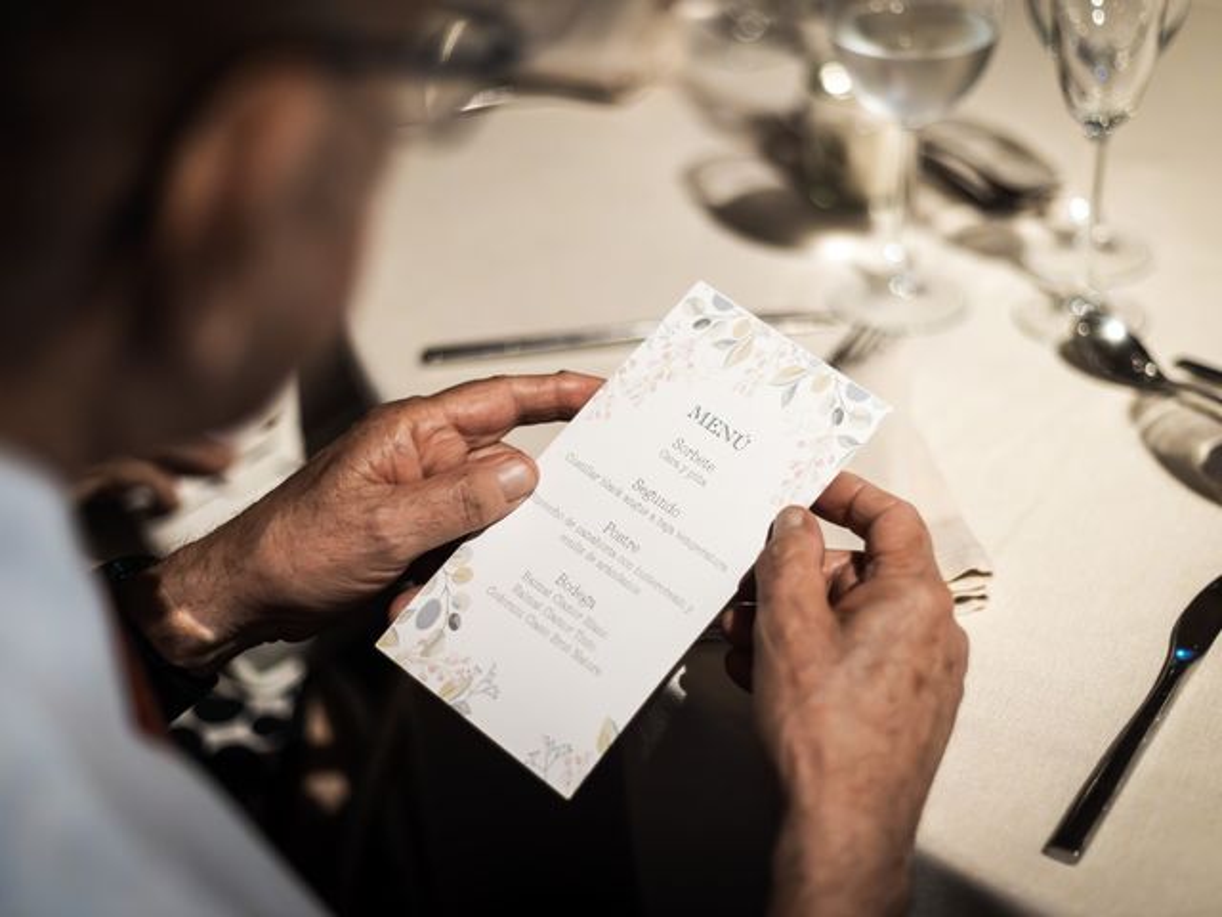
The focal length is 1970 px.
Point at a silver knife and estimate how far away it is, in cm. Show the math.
Location: (596, 339)
Edge pixels: (421, 354), (833, 319)
Size in the image = √((833 − 421)² + (354 − 319)²) = 413 px
Physical size ≈ 20.4 cm
Distance = focal length × physical size / size in the image = 1970 × 20.4 / 413 = 97.3 cm
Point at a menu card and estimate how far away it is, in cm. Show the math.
Location: (631, 535)
Edge pixels: (470, 719), (795, 344)
Size in the image = √((795 − 470)² + (719 − 344)²) = 496 px
Physical size ≈ 19.9 cm
Distance = focal length × physical size / size in the image = 1970 × 19.9 / 496 = 79.0 cm
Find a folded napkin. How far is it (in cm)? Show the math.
Location: (917, 482)
Edge pixels: (865, 362), (972, 610)
Size in the image = √((972 − 865)² + (610 − 362)²) = 270 px
Physical size ≈ 11.7 cm
Distance = focal length × physical size / size in the image = 1970 × 11.7 / 270 = 85.4 cm
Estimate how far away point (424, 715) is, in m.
1.04
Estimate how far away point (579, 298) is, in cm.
101.3
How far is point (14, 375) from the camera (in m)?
0.60
